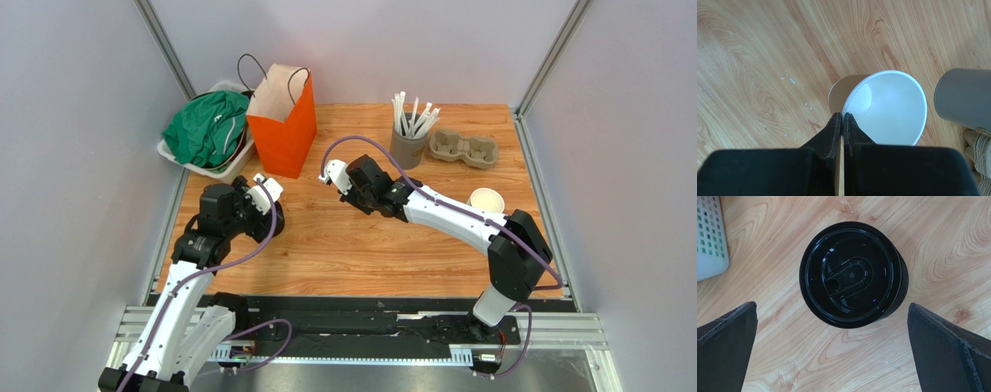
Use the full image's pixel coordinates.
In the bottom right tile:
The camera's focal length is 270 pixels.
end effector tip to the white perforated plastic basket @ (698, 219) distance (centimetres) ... 25.8
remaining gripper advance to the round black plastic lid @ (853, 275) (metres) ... 0.077
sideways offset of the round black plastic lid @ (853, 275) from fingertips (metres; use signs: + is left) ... -0.018
